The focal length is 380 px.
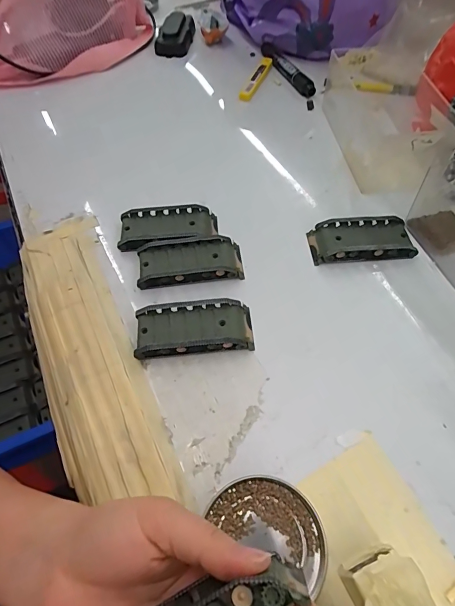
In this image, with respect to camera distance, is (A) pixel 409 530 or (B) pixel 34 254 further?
(B) pixel 34 254

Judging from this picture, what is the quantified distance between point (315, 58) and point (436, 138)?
12.19 inches

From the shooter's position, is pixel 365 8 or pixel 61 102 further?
pixel 61 102

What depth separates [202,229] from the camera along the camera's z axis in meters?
0.38

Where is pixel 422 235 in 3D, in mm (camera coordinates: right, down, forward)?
(196, -68, 381)

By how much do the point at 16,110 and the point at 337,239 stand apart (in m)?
0.55

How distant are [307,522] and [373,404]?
0.335ft

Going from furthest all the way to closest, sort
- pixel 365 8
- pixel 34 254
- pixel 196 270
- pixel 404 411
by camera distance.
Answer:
pixel 365 8
pixel 34 254
pixel 196 270
pixel 404 411

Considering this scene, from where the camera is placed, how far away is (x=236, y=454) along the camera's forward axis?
27.6cm

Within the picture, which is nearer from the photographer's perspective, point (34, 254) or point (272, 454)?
point (272, 454)

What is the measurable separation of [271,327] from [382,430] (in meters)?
0.12

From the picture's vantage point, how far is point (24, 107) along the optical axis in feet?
1.93

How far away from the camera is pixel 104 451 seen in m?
0.27

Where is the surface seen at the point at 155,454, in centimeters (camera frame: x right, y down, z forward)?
(-5.2, 10.9, 27.3)

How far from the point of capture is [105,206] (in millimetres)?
861

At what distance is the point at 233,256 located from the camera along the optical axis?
364 millimetres

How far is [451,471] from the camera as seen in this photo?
0.881 ft

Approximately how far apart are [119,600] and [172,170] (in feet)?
2.62

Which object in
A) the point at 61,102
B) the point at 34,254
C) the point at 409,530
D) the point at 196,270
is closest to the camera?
the point at 409,530

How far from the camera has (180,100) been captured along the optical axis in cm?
69.3

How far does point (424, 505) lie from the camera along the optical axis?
25.7 cm

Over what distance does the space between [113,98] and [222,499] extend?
0.64 meters

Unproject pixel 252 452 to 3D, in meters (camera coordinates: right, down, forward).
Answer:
(0.018, 0.109, 0.276)
